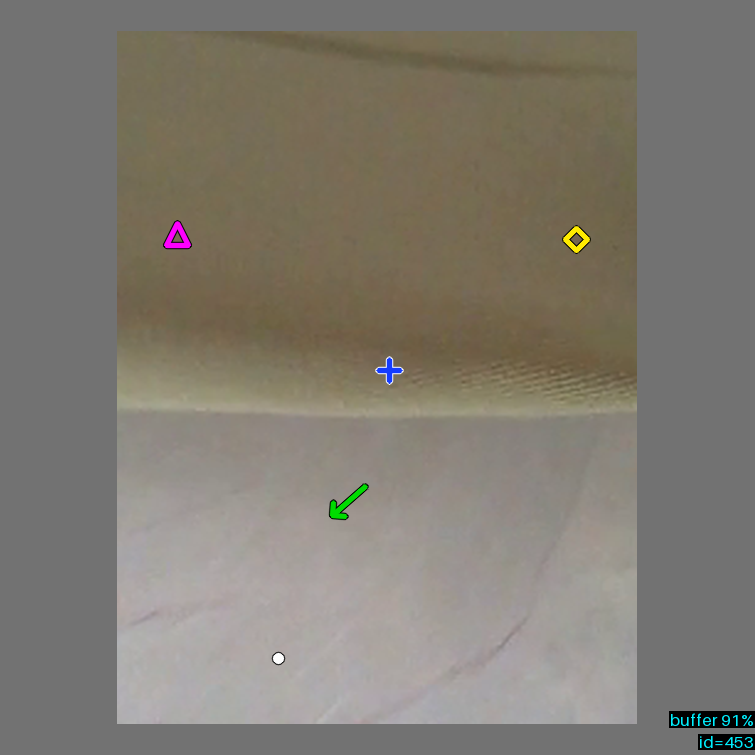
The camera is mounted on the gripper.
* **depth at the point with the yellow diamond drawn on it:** 6.7 in
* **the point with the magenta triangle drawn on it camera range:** 6.9 in
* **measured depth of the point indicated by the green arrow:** 6.5 in
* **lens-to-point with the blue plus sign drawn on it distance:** 6.5 in
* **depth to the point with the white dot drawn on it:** 6.3 in
